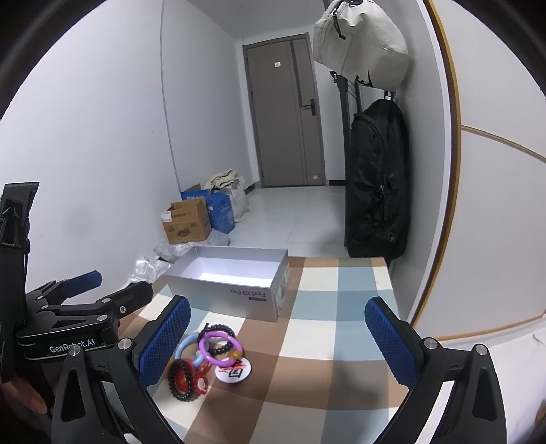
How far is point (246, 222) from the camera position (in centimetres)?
173.2

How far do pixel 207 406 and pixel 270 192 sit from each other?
242.2 centimetres

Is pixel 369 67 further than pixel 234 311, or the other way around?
pixel 369 67

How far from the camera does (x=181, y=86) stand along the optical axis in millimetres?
1189

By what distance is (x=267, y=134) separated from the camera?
240.4 cm

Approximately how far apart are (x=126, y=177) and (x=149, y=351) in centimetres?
123.0

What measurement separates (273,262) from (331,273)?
0.340 ft

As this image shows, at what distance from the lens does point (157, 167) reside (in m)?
1.139

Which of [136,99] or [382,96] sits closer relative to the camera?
[382,96]

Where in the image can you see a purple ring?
(220, 344)

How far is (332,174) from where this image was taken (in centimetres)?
243.5

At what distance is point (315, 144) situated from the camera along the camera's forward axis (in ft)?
7.592

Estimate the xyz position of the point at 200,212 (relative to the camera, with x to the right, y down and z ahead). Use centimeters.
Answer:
(-46.3, -14.2, 118.1)

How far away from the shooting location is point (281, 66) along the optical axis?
75.32 inches

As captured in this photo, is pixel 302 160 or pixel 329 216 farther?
pixel 302 160

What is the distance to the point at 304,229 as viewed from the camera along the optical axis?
4.926 feet

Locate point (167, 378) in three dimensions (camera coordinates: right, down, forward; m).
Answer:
(-0.138, 0.174, 0.189)

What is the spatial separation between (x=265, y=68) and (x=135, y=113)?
6.083 ft
